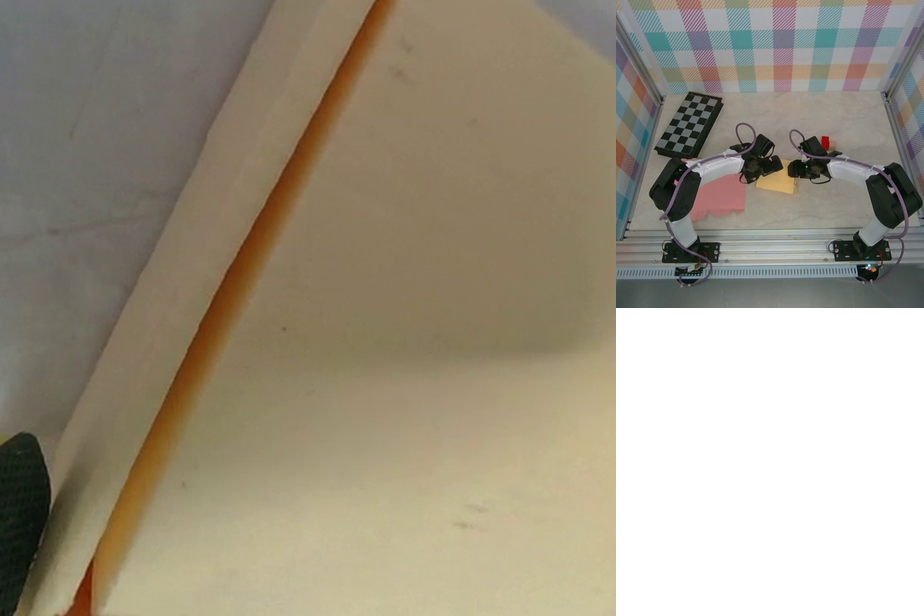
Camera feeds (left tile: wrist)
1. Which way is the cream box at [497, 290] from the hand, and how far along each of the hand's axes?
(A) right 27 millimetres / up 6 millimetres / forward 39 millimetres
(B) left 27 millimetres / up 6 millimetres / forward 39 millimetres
(A) right 27 millimetres / up 6 millimetres / forward 39 millimetres
